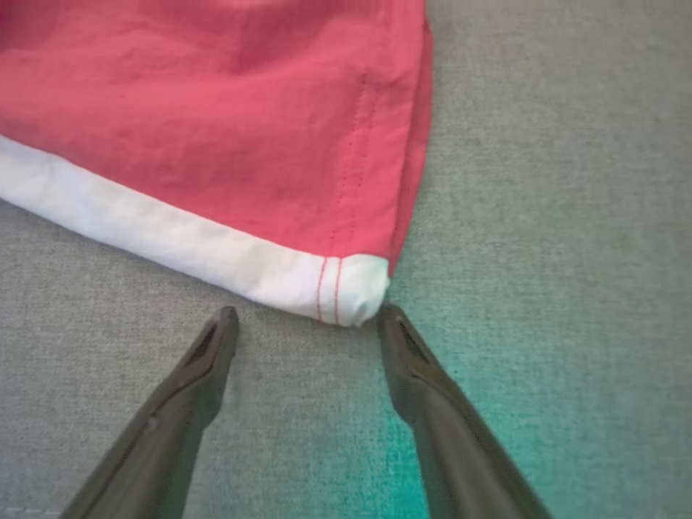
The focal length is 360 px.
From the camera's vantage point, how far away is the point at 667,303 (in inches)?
4.26

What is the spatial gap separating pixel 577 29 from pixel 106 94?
178 mm

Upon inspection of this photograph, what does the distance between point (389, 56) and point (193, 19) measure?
74 millimetres

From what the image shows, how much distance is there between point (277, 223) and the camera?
10.7 cm

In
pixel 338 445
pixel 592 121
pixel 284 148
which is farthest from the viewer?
pixel 592 121

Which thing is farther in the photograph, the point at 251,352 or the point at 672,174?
the point at 672,174

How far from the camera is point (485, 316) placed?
0.104 metres

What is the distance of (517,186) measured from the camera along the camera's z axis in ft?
0.395

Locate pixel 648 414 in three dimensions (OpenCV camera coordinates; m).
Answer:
(0.079, 0.041, 0.097)

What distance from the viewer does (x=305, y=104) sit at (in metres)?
0.117

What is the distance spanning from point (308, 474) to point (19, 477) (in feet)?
0.263

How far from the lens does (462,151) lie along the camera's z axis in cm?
12.4

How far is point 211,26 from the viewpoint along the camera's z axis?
0.129 metres

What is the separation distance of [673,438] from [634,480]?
1.6 cm

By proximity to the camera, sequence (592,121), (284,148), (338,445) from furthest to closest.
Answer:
(592,121), (284,148), (338,445)

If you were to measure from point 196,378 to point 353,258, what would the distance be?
0.050m

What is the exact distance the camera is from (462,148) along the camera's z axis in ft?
0.410

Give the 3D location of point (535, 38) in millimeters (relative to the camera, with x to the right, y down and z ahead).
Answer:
(72, -84, 149)

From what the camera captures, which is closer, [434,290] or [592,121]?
[434,290]

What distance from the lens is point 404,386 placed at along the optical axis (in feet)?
0.264

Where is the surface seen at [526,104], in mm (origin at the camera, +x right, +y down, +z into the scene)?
(62, -53, 134)

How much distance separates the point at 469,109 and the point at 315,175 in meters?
0.061

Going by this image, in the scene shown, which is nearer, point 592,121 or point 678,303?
point 678,303
